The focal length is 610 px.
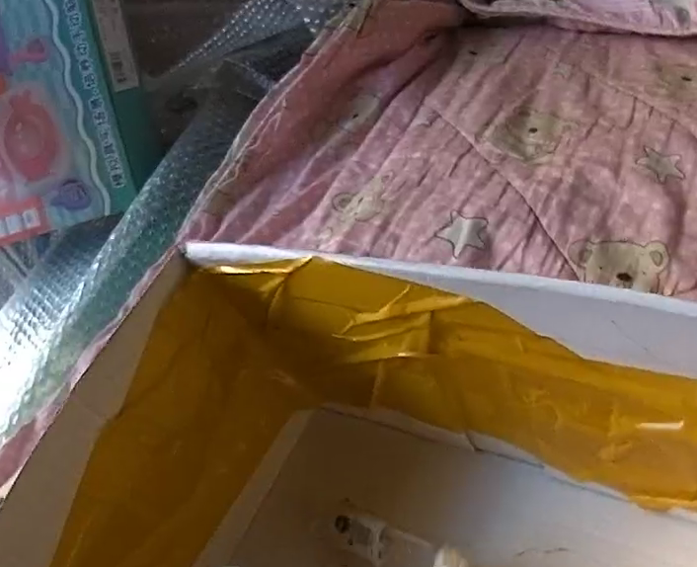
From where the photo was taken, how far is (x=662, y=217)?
0.290 metres

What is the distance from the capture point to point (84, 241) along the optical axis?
0.594 metres

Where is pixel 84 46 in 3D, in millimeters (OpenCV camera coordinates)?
(-226, -223, 480)

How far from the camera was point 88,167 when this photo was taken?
1.728 ft

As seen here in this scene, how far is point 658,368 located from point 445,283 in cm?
6.3

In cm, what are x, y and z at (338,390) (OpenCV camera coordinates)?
(-0.5, 4.8, 27.1)

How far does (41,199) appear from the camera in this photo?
1.795 feet

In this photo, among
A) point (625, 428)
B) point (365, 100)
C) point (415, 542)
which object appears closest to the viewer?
point (625, 428)

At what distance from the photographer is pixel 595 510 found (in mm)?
215

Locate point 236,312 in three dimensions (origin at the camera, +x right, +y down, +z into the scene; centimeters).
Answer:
(-4.7, 1.2, 25.2)

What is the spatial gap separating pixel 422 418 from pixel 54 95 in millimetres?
458

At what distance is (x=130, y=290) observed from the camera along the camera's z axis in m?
0.454

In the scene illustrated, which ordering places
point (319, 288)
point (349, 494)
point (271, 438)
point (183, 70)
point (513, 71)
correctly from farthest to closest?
point (183, 70) → point (513, 71) → point (271, 438) → point (349, 494) → point (319, 288)

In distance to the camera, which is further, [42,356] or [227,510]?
[42,356]

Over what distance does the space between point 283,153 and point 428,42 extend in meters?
0.157

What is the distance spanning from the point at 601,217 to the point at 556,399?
15.6cm

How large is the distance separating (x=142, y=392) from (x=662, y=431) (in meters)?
0.186

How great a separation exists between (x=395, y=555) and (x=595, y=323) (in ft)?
0.468

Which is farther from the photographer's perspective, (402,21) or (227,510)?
(402,21)

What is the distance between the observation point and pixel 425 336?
195mm

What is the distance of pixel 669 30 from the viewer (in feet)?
1.281

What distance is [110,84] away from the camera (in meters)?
0.498

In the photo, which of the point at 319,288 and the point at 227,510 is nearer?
the point at 319,288
